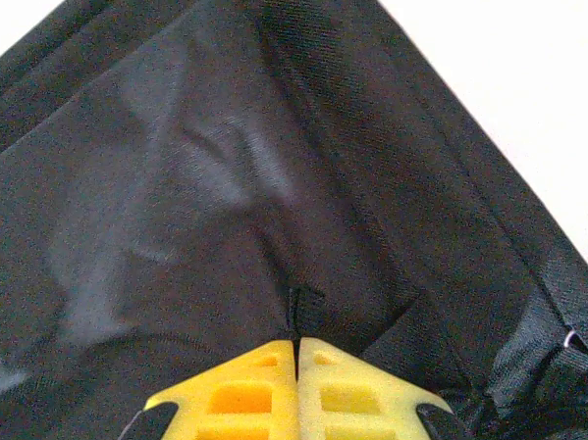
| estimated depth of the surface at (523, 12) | 21.6 centimetres |
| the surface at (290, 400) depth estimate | 6.4 centimetres |
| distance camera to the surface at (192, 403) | 6.4 centimetres |
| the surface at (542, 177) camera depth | 20.4 centimetres |
